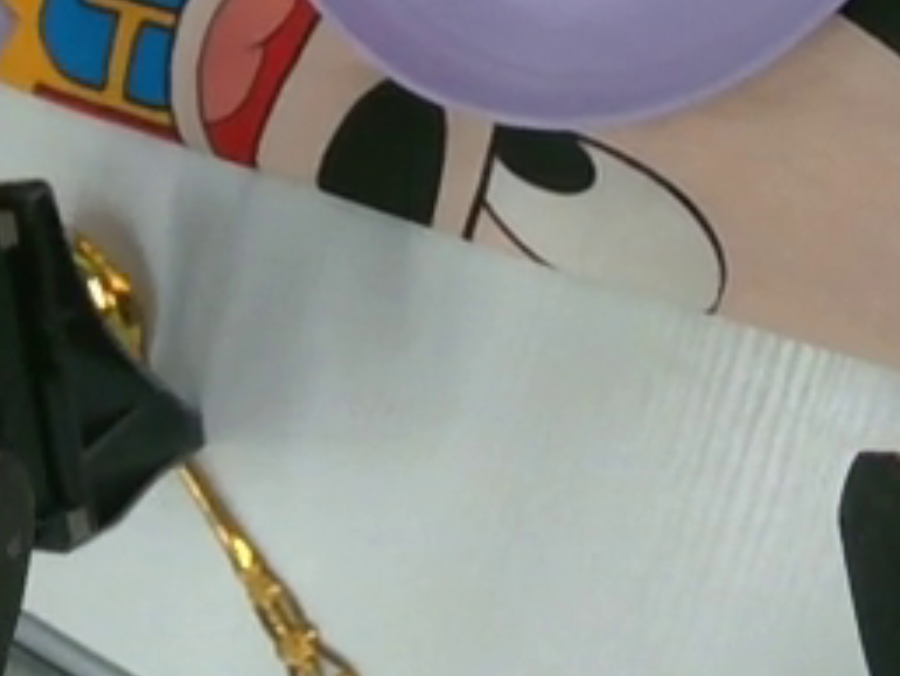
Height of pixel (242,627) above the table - 0.0 inches
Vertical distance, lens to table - 14.4 inches
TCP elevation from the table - 9.2 inches
